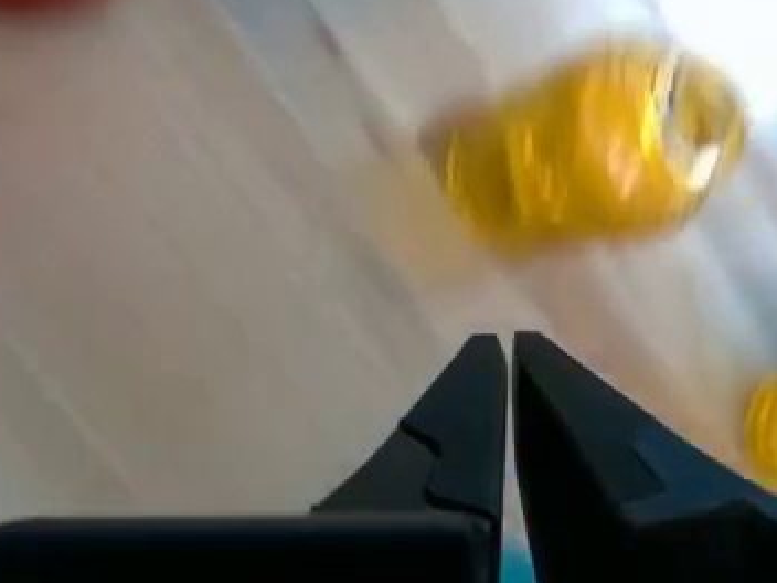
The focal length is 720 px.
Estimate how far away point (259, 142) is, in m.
0.189
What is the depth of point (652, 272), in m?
0.308
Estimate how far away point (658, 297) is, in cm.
30.8
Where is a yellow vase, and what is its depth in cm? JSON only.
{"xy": [590, 162], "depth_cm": 19.8}
